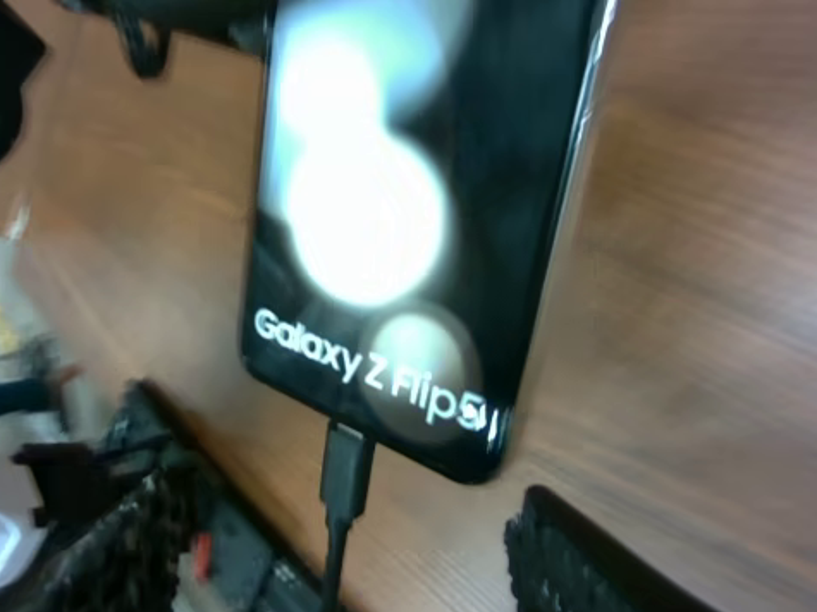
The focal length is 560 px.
Along the gripper's pointing direction, the phone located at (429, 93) lies ahead of the fingertips by 3.2 centimetres.
Laterally, the phone lies away from the gripper tips by 1.2 centimetres to the right.
